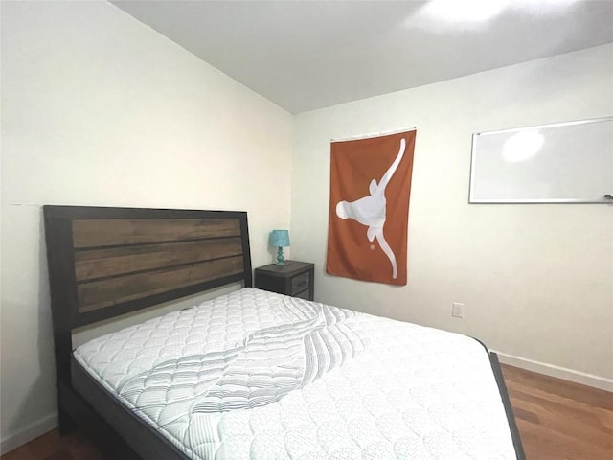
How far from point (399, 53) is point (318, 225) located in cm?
173

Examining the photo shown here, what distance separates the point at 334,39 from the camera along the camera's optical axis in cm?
171

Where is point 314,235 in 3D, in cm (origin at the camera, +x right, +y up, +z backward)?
(10, -6, -294)

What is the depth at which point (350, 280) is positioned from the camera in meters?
2.74

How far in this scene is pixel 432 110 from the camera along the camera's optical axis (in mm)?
2258

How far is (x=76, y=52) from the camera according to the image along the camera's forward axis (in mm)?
1356

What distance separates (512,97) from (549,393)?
2.18m

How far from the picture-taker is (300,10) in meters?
1.47

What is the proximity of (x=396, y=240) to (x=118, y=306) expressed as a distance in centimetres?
223

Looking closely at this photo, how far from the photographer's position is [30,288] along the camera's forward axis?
126cm

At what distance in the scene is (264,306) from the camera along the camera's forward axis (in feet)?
5.78

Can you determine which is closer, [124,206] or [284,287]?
[124,206]

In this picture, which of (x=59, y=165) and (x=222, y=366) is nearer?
(x=222, y=366)

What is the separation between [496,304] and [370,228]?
122 centimetres

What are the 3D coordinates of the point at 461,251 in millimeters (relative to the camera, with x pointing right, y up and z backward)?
(1352, -188, -2199)

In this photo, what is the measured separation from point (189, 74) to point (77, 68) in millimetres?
710

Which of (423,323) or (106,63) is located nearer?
(106,63)

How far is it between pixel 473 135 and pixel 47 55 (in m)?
2.82

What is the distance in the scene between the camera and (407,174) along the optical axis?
237cm

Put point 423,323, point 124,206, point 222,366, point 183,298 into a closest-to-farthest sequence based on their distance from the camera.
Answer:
point 222,366 → point 124,206 → point 183,298 → point 423,323

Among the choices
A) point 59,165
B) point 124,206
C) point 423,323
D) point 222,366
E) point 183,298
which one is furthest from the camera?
point 423,323

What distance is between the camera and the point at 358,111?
2.61 metres

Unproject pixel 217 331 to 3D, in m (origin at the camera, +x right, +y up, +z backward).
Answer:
(-0.49, -0.56, -1.39)
